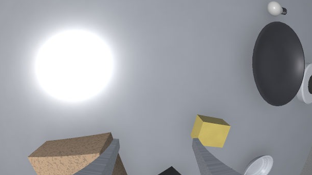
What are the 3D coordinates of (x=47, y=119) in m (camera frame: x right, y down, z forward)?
(-0.197, 0.059, 0.229)

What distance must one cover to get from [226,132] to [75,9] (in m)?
0.300

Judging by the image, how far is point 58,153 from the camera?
180 mm

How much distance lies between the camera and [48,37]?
8.12 inches

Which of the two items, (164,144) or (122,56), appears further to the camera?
(164,144)

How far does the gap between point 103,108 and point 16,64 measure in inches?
7.99

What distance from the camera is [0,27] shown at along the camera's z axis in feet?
0.637

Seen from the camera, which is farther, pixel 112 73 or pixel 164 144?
pixel 164 144

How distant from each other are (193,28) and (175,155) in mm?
206

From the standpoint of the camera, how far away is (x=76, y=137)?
0.770 feet

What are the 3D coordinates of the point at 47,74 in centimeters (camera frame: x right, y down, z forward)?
(-18.3, -2.2, 21.6)

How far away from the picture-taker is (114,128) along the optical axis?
0.234m

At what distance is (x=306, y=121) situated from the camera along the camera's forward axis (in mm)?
250

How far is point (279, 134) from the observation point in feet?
0.817

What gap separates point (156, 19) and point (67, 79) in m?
0.165

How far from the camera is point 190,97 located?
0.229 metres
